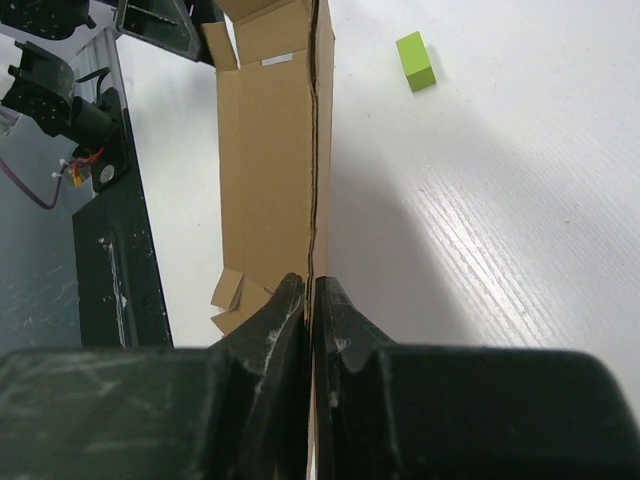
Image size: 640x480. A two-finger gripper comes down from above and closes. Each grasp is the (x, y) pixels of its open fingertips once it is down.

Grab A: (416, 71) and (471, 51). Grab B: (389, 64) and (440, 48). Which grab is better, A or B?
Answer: B

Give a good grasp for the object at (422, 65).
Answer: [[395, 76], [439, 56]]

